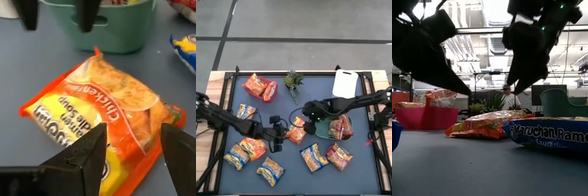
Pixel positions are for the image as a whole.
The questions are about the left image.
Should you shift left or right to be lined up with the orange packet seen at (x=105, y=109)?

The orange packet seen at (x=105, y=109)? left.

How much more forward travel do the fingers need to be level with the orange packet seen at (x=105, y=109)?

About 2.0 inches.

